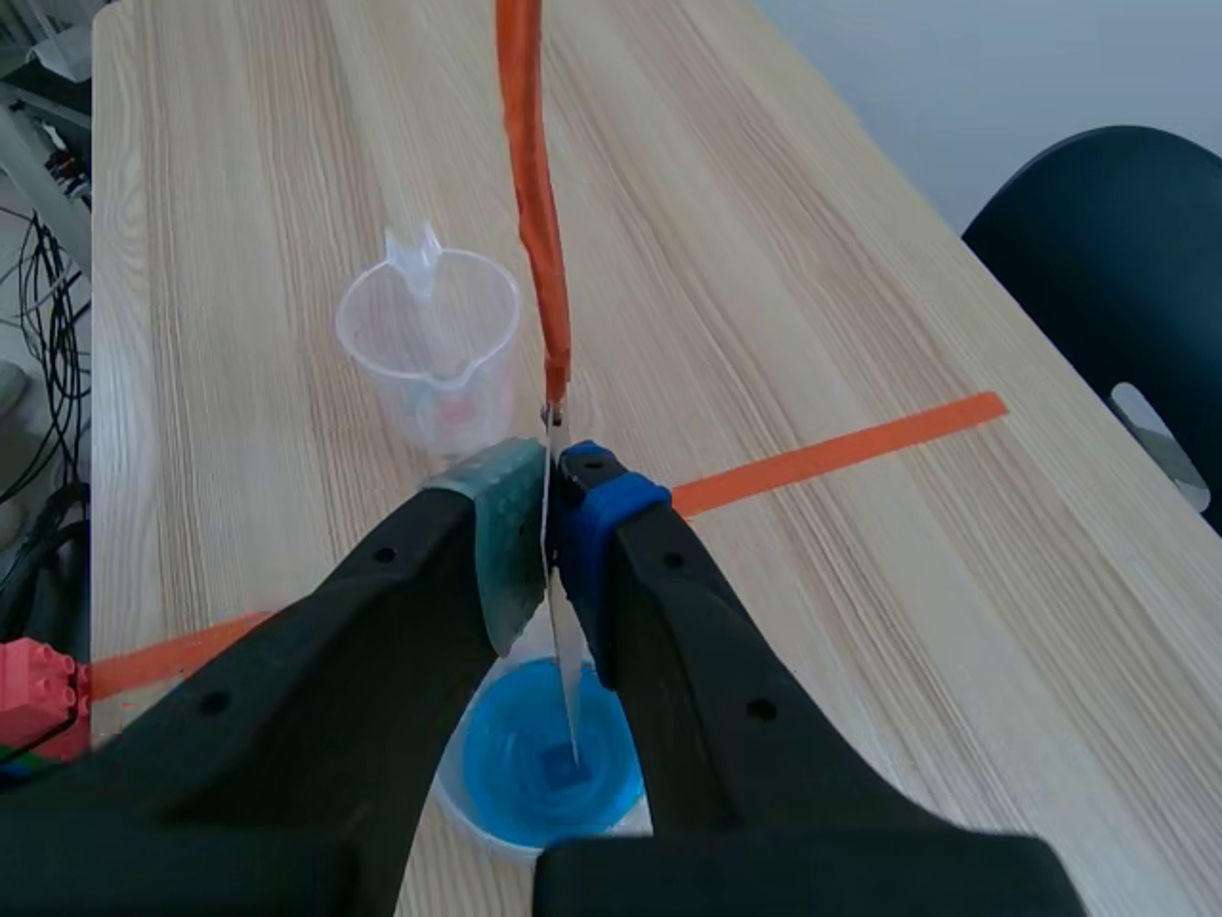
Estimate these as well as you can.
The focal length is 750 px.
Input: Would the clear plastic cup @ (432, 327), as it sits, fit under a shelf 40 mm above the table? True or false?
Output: False.
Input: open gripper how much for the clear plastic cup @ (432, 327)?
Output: 99 mm wide.
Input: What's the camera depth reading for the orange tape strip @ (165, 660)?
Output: Looks like 370 mm.
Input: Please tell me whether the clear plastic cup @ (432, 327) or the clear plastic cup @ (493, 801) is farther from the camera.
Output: The clear plastic cup @ (432, 327), I'd say.
